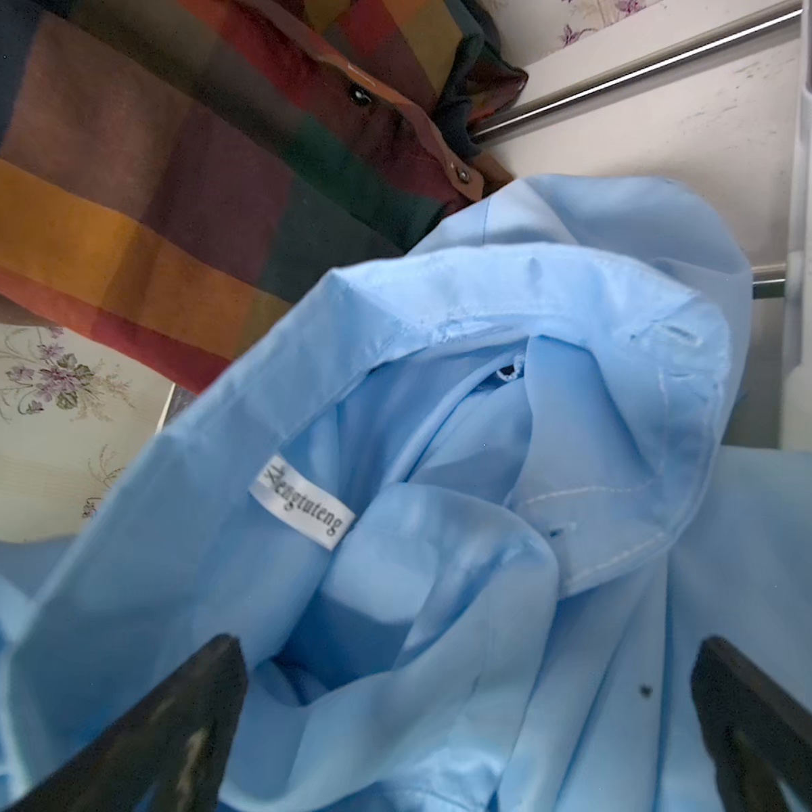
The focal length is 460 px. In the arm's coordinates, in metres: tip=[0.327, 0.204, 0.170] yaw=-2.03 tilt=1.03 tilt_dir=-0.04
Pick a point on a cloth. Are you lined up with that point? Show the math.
Cloth: at (496, 384)
Where the gripper would land, going straight down: (657, 646)
Gap right in the image ≈ -0.015 m
Gap up in the image ≈ 0.083 m
Image right, in the arm's axes = (cos(yaw), sin(yaw)) = (cos(-2.03), sin(-2.03)) = (-0.443, -0.896)
Image up, in the arm's axes = (-sin(yaw), cos(yaw)) = (0.896, -0.443)
Move = gap right · image right + gap up · image up = -0.015 · (-0.443, -0.896) + 0.083 · (0.896, -0.443) = (0.081, -0.023) m
New position = tip + move = (0.327, 0.204) + (0.081, -0.023) = (0.408, 0.181) m
Length of the move = √(0.081² + (-0.023)²) = 0.084 m
Lined up (within 0.02 m)? 0.084 ≥ 0.02, so no
